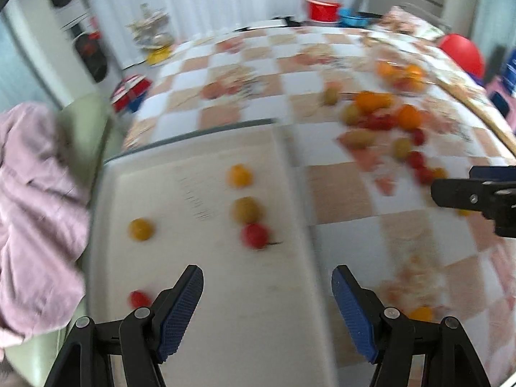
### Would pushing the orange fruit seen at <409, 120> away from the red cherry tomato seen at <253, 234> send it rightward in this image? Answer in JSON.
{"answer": "yes"}

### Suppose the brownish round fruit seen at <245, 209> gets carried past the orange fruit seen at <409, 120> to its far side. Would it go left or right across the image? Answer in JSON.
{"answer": "right"}

